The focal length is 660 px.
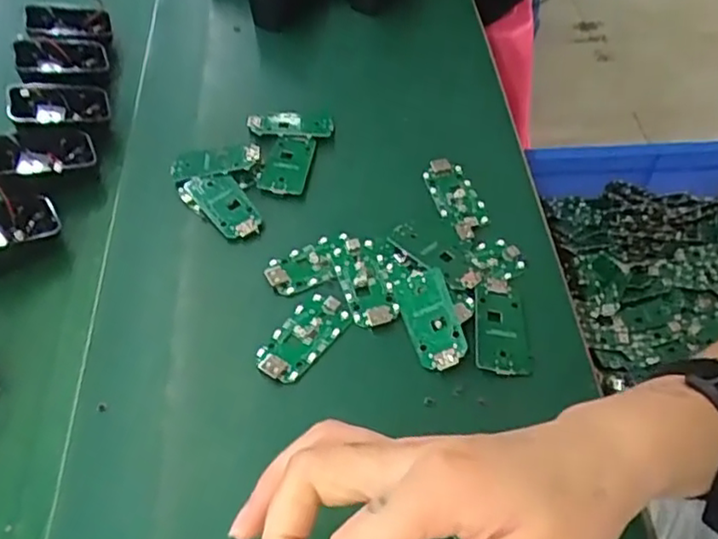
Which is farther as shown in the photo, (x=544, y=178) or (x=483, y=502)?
(x=544, y=178)

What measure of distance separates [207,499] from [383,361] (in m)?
0.12

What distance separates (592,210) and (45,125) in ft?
2.25

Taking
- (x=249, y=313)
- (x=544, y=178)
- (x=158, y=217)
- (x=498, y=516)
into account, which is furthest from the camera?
(x=544, y=178)

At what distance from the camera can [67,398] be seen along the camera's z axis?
376 millimetres

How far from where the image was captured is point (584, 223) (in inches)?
34.99

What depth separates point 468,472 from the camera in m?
0.23

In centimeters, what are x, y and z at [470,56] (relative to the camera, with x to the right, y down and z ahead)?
(9.9, -18.9, 58.7)

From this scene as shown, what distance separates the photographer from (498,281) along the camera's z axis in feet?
1.38

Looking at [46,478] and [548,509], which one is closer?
[548,509]

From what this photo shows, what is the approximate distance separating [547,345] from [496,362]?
0.04 metres

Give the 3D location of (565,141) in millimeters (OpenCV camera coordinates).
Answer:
(499, -310, 1599)

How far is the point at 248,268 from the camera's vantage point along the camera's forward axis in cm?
42.5

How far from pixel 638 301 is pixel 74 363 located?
25.23 inches

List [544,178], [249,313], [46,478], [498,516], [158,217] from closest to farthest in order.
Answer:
[498,516] → [46,478] → [249,313] → [158,217] → [544,178]

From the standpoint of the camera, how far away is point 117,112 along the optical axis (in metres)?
0.54

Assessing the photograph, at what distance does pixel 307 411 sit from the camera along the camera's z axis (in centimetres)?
37.1

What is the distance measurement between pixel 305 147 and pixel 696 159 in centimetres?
61.0

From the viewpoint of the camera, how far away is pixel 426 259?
415 millimetres

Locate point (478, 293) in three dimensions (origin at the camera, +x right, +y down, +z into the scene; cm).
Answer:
(7.4, 1.5, 40.8)

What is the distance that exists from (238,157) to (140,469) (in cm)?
22.6

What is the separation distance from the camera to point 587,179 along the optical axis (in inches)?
34.74

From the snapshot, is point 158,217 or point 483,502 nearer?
point 483,502
